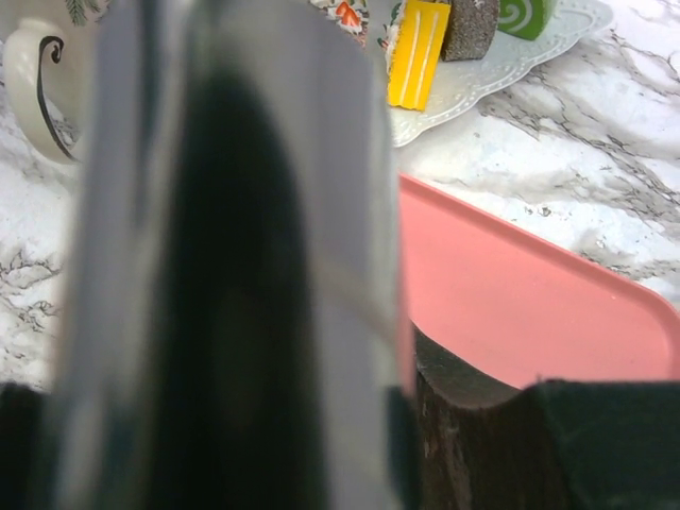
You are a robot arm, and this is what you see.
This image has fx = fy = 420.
depth of the yellow slice at pixel (417, 44)
(Unit: millimeters)
Answer: 291
Is the separation between the spot at (41, 101) and the camera under 500 mm? (Y/N)
Answer: Y.
Tell me how much more distant the spot at (598, 111) is than the spot at (33, 129). (Unit: millimeters)
Answer: 122
How much distance separates the camera from the spot at (469, 99) (millimeters)?
Answer: 297
What is the distance between the camera and the spot at (616, 186) (millimeters)?
Answer: 298
Distance of the spot at (502, 74) from the lens (millimeters)?
Answer: 313
Less than 100 mm between the lens and the spot at (604, 21)? (Y/N)
Answer: N.
